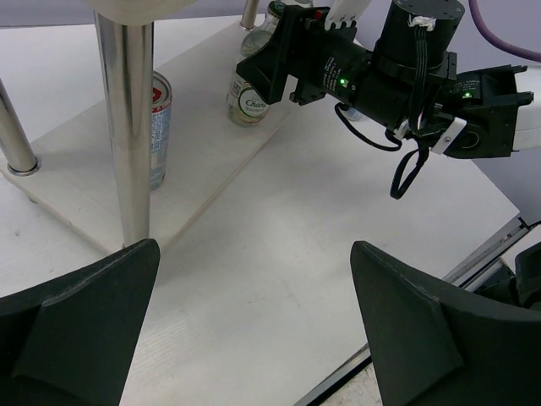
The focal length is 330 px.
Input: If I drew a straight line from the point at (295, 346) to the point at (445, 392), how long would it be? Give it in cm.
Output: 35.9 cm
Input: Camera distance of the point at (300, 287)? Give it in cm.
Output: 45.1 cm
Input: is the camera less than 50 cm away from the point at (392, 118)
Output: Yes
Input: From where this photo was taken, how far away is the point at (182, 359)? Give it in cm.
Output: 36.5 cm
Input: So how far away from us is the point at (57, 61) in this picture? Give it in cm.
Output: 52.7 cm
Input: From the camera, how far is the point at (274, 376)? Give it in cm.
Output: 38.4 cm
